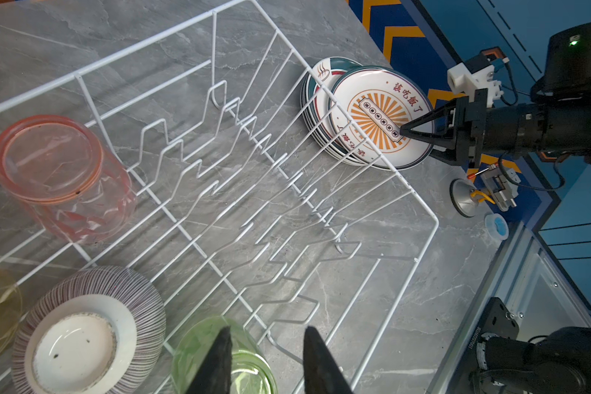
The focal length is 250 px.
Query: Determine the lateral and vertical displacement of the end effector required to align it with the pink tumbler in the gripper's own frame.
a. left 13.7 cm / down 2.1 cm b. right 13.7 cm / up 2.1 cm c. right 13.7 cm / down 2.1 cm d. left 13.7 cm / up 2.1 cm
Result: d.
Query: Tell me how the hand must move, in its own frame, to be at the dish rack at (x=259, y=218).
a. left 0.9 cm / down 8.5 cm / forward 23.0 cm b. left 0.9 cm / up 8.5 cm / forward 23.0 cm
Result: a.
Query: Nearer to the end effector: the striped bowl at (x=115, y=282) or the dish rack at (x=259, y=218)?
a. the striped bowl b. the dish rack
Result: a.
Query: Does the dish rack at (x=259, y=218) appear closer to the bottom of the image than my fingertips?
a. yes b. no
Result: b.
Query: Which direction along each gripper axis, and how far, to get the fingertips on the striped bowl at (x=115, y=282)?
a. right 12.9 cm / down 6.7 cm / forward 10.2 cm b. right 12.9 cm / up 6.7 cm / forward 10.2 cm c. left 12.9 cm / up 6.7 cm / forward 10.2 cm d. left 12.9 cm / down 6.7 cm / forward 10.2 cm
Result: d.
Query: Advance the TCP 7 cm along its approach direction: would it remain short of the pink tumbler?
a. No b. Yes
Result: b.
